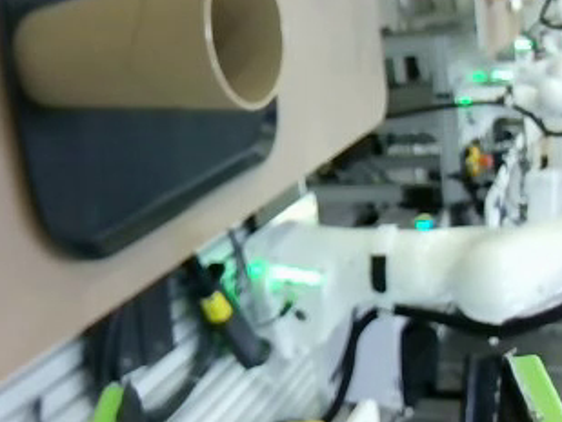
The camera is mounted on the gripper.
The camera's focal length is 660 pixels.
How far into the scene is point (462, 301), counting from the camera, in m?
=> around 0.861 m
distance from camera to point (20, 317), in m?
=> around 0.409 m
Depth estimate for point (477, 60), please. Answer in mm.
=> around 2520 mm
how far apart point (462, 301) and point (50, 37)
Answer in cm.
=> around 66.1 cm
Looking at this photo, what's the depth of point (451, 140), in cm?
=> around 219.9 cm
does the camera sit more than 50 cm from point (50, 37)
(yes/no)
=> no
